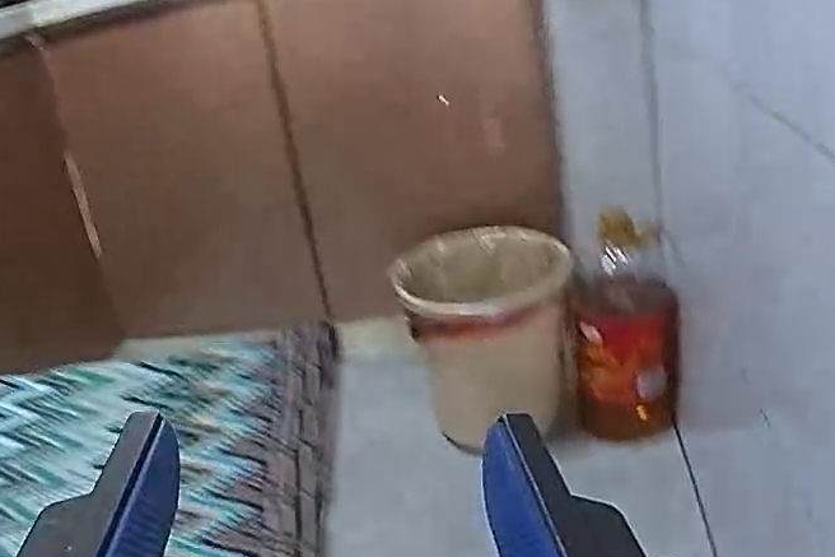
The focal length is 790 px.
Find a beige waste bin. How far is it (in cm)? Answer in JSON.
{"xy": [503, 328], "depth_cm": 108.2}
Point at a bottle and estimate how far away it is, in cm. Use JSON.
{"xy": [623, 305], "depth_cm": 108.9}
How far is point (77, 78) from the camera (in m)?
1.420
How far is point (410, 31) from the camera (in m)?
1.283
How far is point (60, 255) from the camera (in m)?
1.423
